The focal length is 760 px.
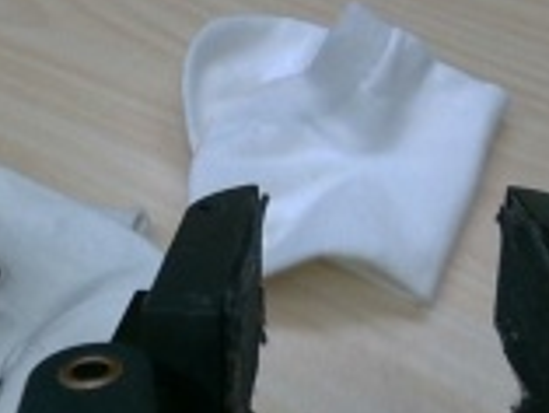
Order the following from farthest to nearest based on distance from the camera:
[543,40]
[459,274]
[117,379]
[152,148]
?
[543,40] → [152,148] → [459,274] → [117,379]

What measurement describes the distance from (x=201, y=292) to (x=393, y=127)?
0.162 m

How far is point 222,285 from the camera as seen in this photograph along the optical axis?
75 mm

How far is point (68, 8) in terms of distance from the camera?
288 millimetres

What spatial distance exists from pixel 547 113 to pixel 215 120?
0.359 ft

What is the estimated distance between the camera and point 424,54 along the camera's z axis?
0.231m

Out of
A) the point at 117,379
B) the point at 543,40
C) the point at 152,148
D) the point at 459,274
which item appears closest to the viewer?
the point at 117,379

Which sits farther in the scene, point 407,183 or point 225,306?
point 407,183

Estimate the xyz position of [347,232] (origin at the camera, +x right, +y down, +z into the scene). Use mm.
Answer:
(19, 7, 198)

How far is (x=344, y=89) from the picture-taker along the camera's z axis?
0.224 m

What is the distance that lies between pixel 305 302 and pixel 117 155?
0.262ft

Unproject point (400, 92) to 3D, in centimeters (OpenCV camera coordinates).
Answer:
(3.8, -3.4, 22.6)

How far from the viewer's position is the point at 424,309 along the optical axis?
0.672ft

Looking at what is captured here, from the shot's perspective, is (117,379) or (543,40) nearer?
(117,379)

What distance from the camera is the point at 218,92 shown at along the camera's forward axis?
239mm

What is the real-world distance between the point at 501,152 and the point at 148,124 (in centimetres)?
11.4

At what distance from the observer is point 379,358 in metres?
0.196

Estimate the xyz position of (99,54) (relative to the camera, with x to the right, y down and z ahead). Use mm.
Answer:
(-61, -54, 272)

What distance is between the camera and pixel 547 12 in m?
0.279

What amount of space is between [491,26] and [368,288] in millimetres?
123

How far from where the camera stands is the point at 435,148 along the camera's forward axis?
0.735 feet

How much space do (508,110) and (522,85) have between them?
0.013m

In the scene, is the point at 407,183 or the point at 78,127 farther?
the point at 78,127
